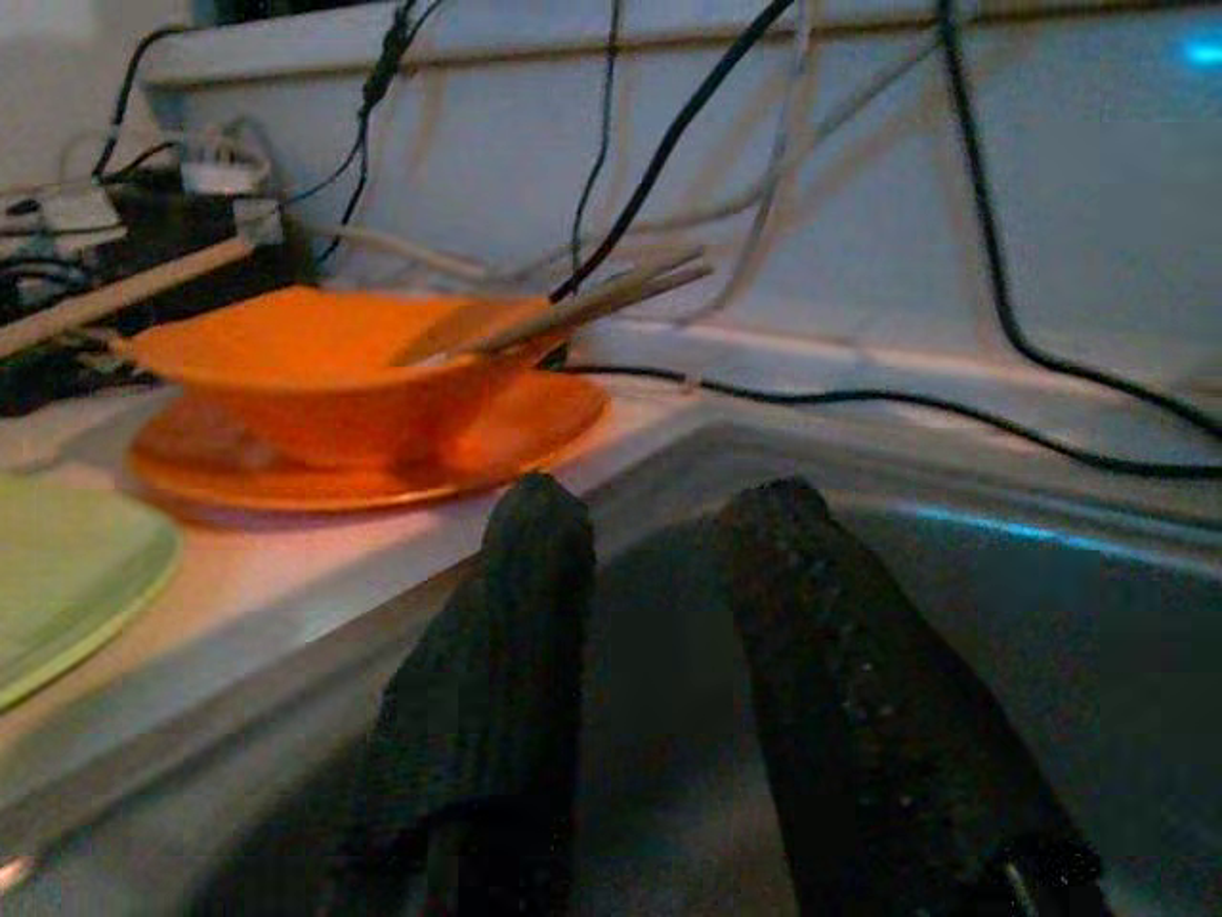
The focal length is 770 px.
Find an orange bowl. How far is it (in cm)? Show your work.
Pixel: (308, 400)
Endpoints: (145, 368), (503, 385)
Apparent span = sqrt((503 - 145)**2 + (385 - 368)**2) = 358 px
Actual span ~ 13.3 cm
Distance from the camera = focal length * actual span / apparent span = 770 * 13.3 / 358 = 28.6 cm
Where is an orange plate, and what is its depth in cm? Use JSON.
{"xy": [193, 453], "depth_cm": 33.3}
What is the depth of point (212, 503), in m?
0.311
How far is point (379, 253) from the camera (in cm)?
57.9
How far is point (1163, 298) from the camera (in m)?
0.325
